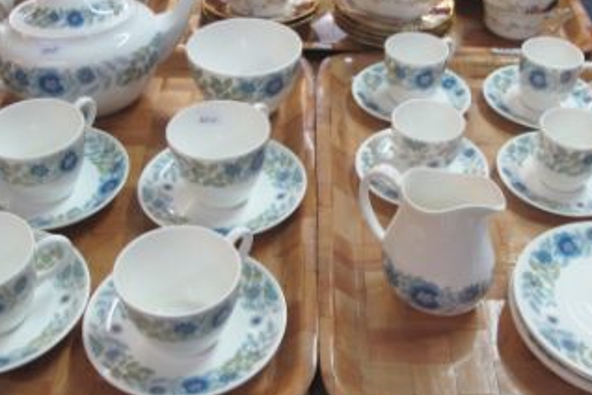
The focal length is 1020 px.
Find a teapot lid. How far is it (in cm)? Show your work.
Position in the image: (69, 10)
Edge pixels: (10, 17), (129, 2)
Size in the image = sqrt((129 - 10)^2 + (17 - 2)^2) = 120 px
Real size ≈ 10.4 cm
Depth = focal length * real size / size in the image = 1020 * 10.4 / 120 = 88.4 cm
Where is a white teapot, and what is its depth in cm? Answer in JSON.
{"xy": [75, 43], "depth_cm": 88.0}
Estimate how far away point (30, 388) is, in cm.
71.0
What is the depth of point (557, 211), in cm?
85.6
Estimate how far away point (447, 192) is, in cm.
76.0
